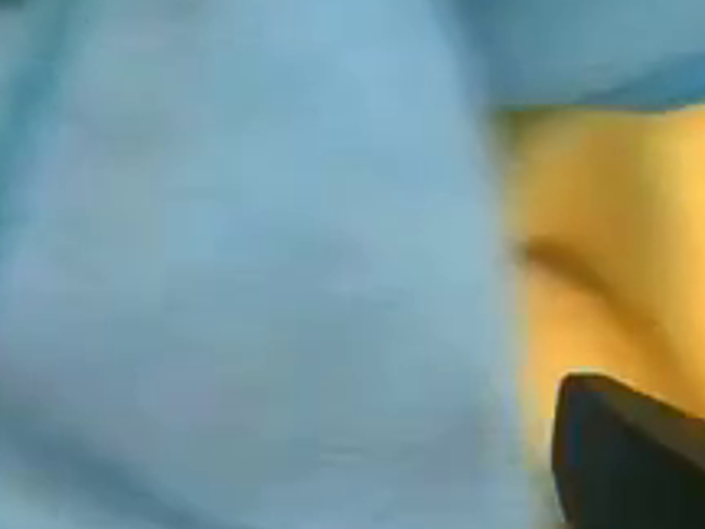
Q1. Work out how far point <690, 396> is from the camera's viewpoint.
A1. 19.3 cm.

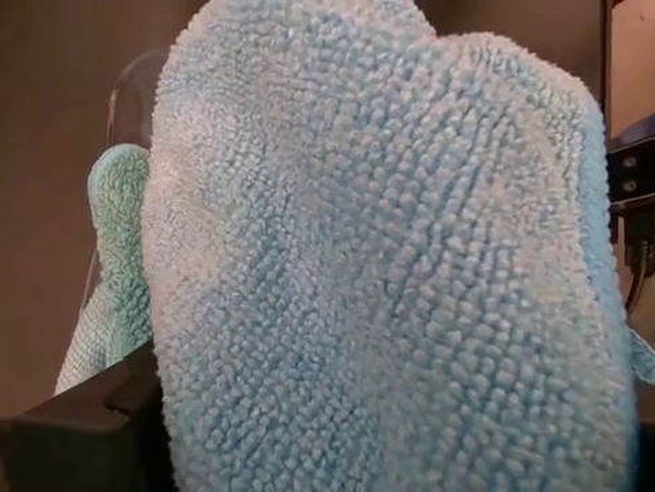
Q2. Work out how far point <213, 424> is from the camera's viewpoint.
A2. 5.9 cm.

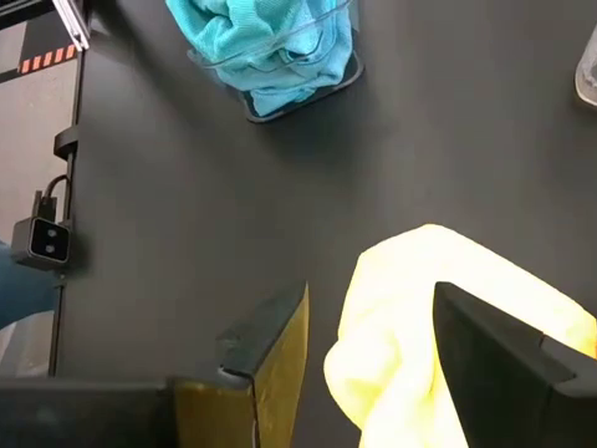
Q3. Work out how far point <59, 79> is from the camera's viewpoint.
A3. 196.5 cm.

